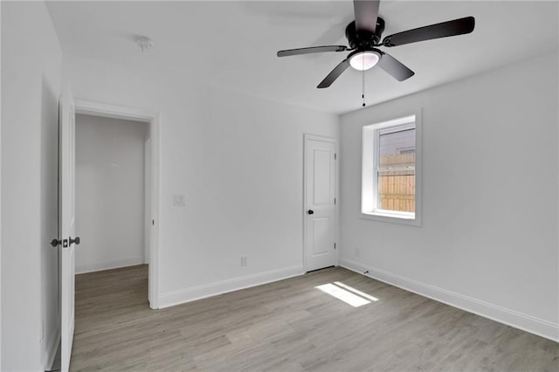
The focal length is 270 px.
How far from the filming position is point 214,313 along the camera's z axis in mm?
2814

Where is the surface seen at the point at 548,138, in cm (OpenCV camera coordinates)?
(238, -42, 238)

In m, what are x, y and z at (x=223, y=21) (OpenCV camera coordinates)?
(-0.41, -1.20, 1.96)

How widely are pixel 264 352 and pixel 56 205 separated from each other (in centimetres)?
207

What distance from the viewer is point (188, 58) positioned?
2.54m

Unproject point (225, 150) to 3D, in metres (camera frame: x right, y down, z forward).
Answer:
(-0.67, -0.44, 3.36)

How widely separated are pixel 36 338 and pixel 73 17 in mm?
2141

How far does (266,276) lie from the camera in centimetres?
371

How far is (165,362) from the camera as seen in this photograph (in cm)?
203

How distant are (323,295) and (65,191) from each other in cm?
279

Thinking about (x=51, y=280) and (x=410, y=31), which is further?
(x=51, y=280)

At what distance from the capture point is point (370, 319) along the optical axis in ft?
8.87

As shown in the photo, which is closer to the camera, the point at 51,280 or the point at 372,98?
the point at 51,280

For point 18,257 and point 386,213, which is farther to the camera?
point 386,213

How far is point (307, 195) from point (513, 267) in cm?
246

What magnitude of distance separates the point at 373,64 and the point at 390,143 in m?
2.24

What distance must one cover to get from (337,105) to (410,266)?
7.91 ft

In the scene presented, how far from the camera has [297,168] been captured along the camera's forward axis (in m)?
4.02

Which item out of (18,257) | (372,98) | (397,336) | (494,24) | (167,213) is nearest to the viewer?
(18,257)

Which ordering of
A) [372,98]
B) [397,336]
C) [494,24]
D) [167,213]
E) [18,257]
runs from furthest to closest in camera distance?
[372,98] → [167,213] → [397,336] → [494,24] → [18,257]

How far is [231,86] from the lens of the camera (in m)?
3.25

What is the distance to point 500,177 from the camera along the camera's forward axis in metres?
2.67

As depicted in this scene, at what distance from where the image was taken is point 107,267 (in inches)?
167
